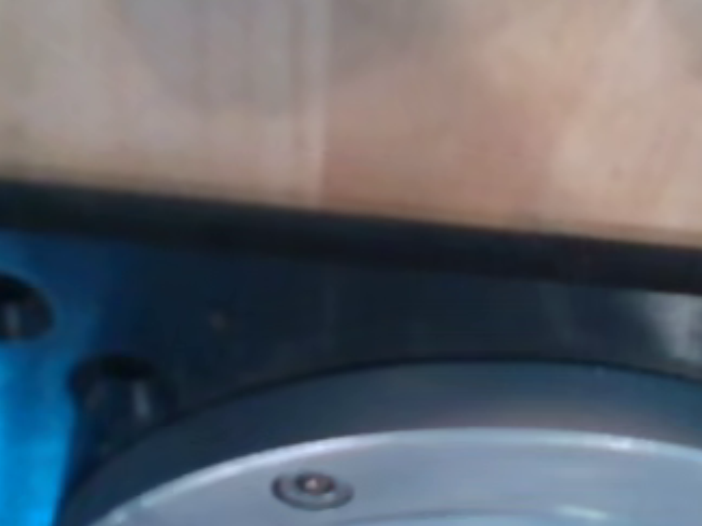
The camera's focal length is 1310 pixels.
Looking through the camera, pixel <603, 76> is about 115 millimetres away.
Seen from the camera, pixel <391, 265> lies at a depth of 129 millimetres.
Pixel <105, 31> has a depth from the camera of 115 millimetres.
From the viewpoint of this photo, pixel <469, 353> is 137 millimetres away.
